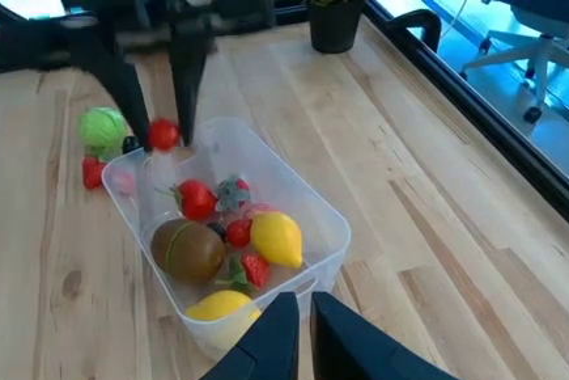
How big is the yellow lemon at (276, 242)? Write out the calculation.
Actual size ≈ 4.0 cm
Opposite edges: (276, 212), (276, 264)
Size in pixels = 264 - 212 = 52 px
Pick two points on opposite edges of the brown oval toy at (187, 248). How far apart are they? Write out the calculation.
Actual size ≈ 4.8 cm
Opposite edges: (174, 276), (200, 224)
Size in pixels = sqrt((200 - 174)^2 + (276 - 224)^2) = 58 px
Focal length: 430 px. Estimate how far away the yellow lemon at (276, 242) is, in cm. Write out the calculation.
Distance from the camera = focal length * actual size / size in pixels = 430 * 4.0 / 52 = 33.1 cm
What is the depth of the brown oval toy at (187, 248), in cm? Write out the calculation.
Distance from the camera = focal length * actual size / size in pixels = 430 * 4.8 / 58 = 35.6 cm
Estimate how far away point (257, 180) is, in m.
0.424
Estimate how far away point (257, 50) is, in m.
0.663
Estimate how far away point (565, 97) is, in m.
1.987
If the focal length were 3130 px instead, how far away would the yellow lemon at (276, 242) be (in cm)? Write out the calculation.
Distance from the camera = focal length * actual size / size in pixels = 3130 * 4.0 / 52 = 240.8 cm
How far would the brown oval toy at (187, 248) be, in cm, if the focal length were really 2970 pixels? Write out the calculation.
Distance from the camera = focal length * actual size / size in pixels = 2970 * 4.8 / 58 = 245.8 cm
